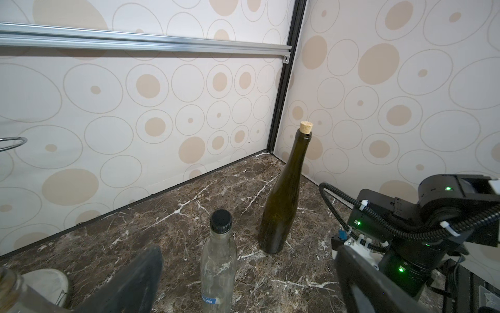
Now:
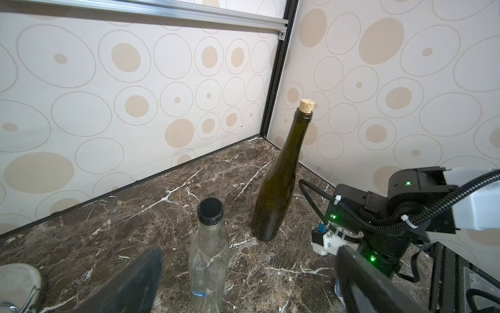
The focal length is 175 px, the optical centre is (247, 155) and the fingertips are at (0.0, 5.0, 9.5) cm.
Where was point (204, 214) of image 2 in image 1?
[215, 222]
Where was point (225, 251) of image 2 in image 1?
[234, 262]
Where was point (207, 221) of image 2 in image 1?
[217, 229]
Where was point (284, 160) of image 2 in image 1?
[287, 176]
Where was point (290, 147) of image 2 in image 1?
[292, 164]
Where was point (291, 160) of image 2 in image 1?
[294, 176]
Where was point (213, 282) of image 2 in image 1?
[222, 289]
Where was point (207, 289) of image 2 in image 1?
[216, 296]
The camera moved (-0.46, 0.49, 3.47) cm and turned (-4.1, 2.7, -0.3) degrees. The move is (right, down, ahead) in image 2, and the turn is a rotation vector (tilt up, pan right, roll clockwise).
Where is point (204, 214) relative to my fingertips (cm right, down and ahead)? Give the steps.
In image 1: (215, 222)
Lens distortion: small
Corrected for the turn = (215, 222) rotated by (4.1, -2.7, 0.3) degrees = (207, 208)
Shift in y = 208 - 214 = -6 px, too small to triangulate
Depth by eye ≈ 18.7 cm
Right of the camera ≈ -4.6 cm
Down from the camera ≈ 5.9 cm
Offset = (right, down, depth) - fingertips = (-4.6, 5.9, 18.7) - (0.0, 5.0, 9.5) = (-4.6, 0.9, 9.2) cm
Would closing now pinch that exact spot? no
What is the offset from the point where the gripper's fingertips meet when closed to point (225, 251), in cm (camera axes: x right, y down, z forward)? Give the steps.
In image 1: (234, 262)
Lens distortion: small
Corrected for the turn = (234, 262) rotated by (4.1, -2.7, 0.3) degrees = (226, 246)
Shift in y = 246 - 251 = -5 px, too small to triangulate
Depth by eye ≈ 24.1 cm
Right of the camera ≈ -3.0 cm
Down from the camera ≈ 12.4 cm
Offset = (right, down, depth) - fingertips = (-3.0, 12.4, 24.1) - (0.0, 5.0, 9.5) = (-3.0, 7.4, 14.6) cm
Would closing now pinch that exact spot? no
